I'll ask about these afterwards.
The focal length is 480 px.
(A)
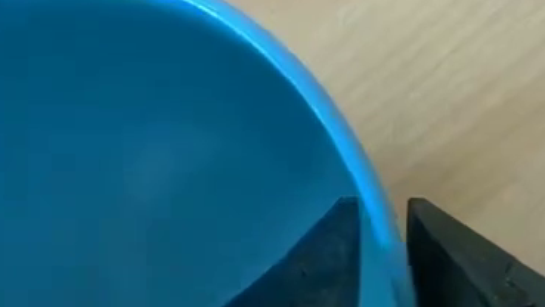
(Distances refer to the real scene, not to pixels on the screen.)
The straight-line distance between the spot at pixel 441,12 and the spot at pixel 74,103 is 11.8 centimeters.
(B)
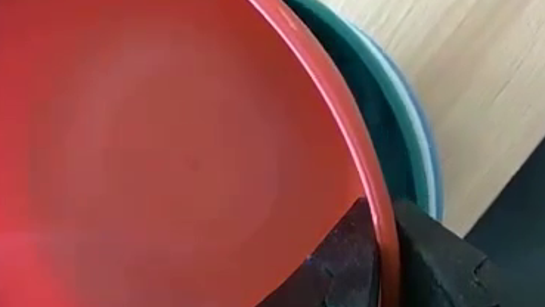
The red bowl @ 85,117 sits 13.9 centimeters from the camera.
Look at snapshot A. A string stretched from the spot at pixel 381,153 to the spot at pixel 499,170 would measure 3.9 centimeters.
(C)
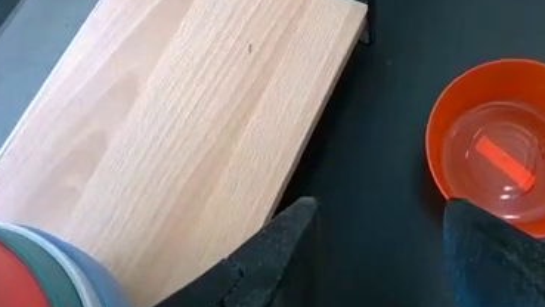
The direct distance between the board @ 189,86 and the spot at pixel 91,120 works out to 7.3 centimeters.
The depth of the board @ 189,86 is 34.8 centimeters.
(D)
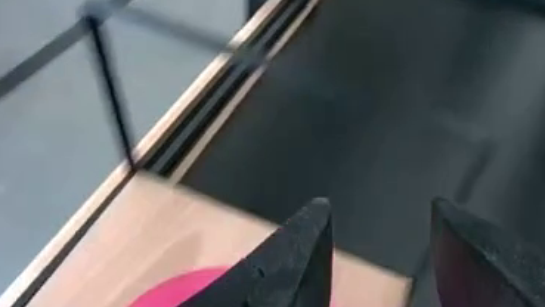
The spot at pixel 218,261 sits 30.0 centimeters from the camera.
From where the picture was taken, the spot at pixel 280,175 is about 39.5 centimeters away.
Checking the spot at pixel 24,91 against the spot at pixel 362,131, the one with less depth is the spot at pixel 362,131.
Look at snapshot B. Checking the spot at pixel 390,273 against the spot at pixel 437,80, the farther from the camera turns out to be the spot at pixel 437,80.
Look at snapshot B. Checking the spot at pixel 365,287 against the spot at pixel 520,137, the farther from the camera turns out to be the spot at pixel 520,137.
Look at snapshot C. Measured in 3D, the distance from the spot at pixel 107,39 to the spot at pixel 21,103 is 125.3 centimeters.
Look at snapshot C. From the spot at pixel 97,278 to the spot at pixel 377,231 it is 18.0 centimeters.
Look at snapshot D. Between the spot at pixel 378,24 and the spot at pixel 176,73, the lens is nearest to the spot at pixel 378,24.
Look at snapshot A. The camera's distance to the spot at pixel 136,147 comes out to 15.6 centimeters.
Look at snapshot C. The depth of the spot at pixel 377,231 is 33.7 centimeters.
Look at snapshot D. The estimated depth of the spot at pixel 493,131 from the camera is 42.2 centimeters.
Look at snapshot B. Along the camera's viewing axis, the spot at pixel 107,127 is 13.9 centimeters out.
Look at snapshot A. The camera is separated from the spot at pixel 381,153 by 15.9 centimeters.
